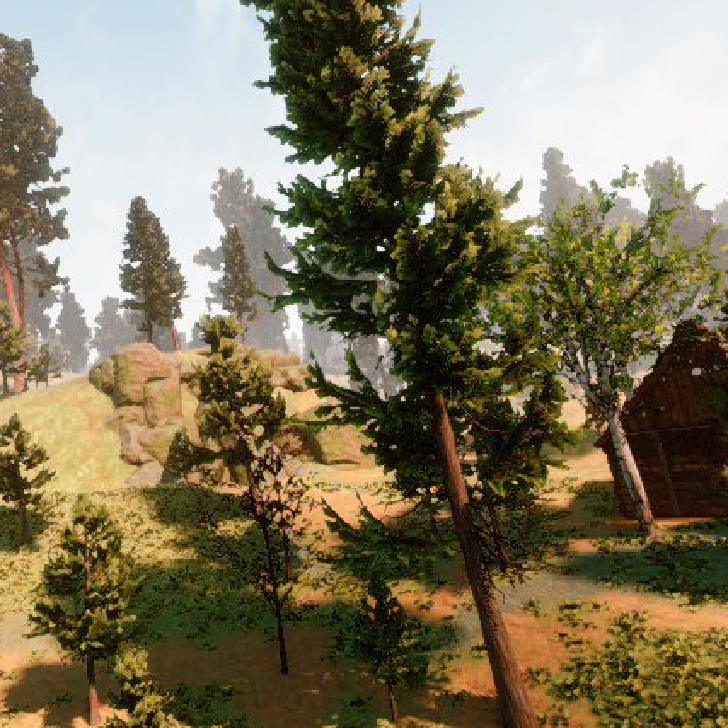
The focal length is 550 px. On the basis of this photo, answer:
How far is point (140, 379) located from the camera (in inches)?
1613

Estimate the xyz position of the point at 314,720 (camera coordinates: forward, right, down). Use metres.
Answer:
(16.05, -1.49, 9.80)

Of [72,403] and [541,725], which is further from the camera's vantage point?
[72,403]

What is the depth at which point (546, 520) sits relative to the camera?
2811 centimetres

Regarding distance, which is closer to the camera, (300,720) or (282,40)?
(282,40)

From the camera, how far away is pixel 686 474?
25.5 m

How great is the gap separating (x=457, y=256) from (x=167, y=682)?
53.3 ft

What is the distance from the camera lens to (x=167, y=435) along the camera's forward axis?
3885 centimetres

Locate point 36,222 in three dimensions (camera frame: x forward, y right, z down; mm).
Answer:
(56637, -36972, -16037)

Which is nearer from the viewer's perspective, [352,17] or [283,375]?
[352,17]

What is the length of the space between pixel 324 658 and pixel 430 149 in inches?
648

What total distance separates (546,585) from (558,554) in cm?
292

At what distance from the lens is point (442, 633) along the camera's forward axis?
63.5ft

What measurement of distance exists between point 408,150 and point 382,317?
4292mm

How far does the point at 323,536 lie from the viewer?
30015 millimetres

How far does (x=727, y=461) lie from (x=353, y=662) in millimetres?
17383

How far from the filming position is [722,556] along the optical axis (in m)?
20.6

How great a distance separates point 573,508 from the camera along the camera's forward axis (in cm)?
2985

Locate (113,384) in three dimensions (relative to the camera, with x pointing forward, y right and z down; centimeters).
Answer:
(4164, -2000, 150)

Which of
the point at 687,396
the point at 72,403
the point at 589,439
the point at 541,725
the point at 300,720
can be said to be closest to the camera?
the point at 541,725

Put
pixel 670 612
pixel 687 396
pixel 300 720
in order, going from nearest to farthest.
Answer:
pixel 300 720, pixel 670 612, pixel 687 396

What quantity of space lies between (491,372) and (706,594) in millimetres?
12469

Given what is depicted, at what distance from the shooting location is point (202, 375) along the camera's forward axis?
29.9m
